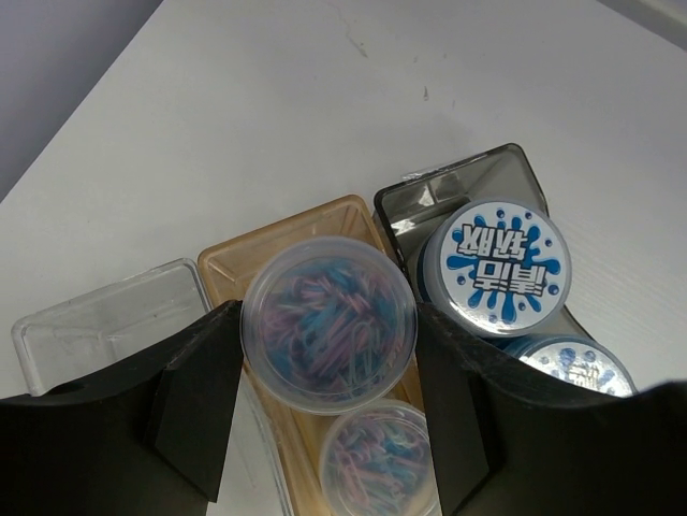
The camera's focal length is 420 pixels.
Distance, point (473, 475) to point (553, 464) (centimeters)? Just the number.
3.1
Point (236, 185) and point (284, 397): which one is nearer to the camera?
point (284, 397)
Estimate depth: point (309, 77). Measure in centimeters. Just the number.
27.4
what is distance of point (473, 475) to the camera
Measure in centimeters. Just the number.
8.4
